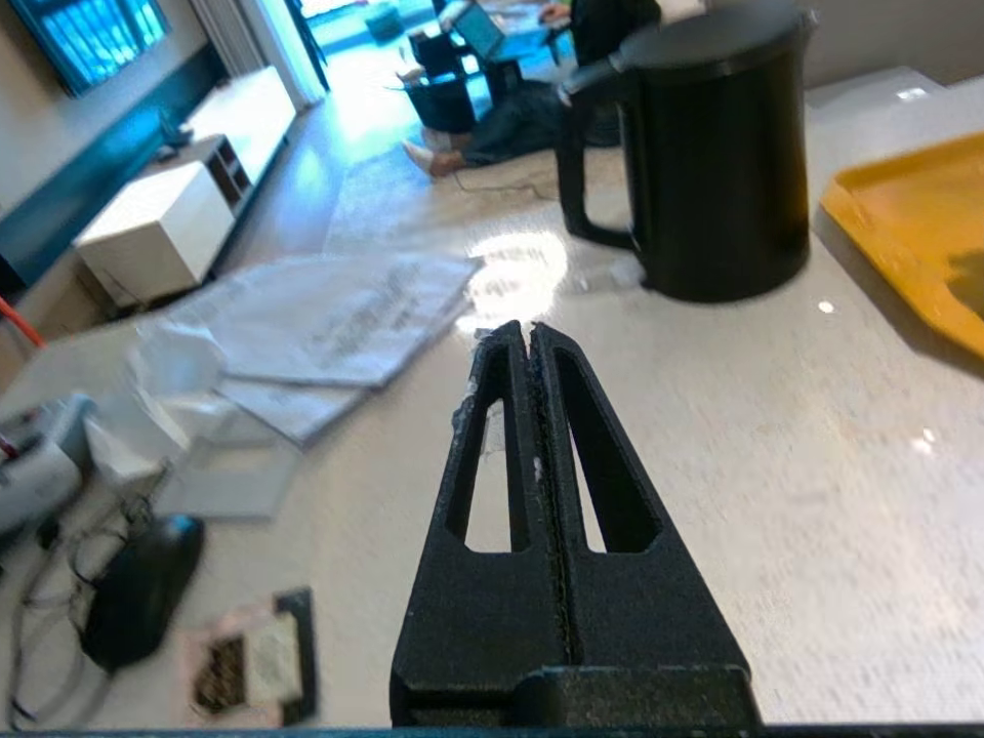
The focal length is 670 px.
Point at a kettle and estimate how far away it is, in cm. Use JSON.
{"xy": [710, 155], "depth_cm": 44.4}
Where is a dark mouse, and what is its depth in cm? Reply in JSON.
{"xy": [142, 585], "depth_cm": 45.7}
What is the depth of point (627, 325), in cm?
53.4
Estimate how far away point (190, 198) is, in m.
2.816
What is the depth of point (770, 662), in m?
0.328
